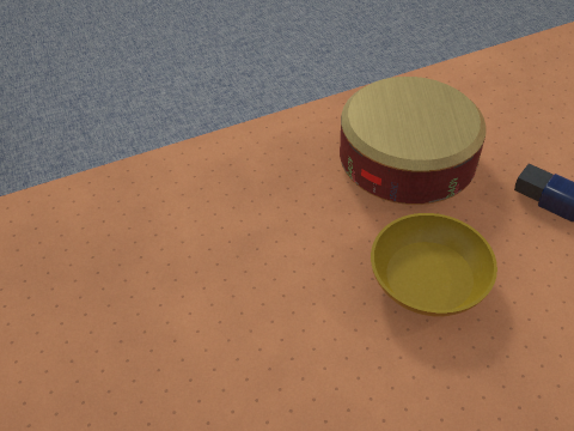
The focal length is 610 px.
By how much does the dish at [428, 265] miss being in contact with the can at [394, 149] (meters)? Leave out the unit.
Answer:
0.019
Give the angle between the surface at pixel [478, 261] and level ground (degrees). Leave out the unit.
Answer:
55
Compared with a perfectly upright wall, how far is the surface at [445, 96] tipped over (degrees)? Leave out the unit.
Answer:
90
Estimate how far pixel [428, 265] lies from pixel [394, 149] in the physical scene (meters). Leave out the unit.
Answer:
0.066
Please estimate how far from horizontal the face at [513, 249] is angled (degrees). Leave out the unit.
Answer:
0
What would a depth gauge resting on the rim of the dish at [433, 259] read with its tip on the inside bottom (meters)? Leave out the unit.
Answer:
0.013
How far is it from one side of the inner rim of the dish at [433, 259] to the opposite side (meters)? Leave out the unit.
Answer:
0.060
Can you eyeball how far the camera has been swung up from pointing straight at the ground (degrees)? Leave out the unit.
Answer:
42
